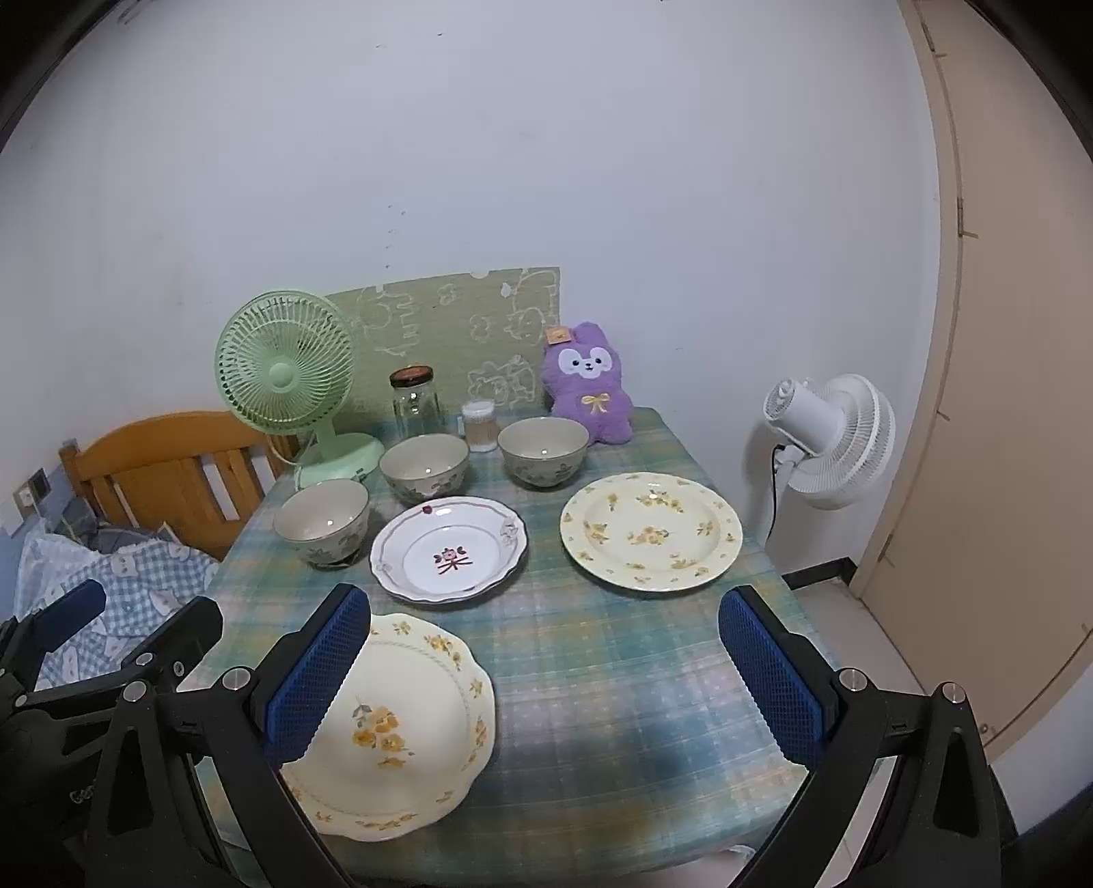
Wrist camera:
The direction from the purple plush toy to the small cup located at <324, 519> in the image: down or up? down
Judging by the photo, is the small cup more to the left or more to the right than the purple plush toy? left
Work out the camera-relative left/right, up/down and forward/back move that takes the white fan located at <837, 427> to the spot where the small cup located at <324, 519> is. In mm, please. left: 832 mm / down: 142 mm / back: 181 mm
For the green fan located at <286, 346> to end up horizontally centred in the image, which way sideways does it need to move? right
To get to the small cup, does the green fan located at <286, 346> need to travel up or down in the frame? down
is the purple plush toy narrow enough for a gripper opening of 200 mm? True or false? true
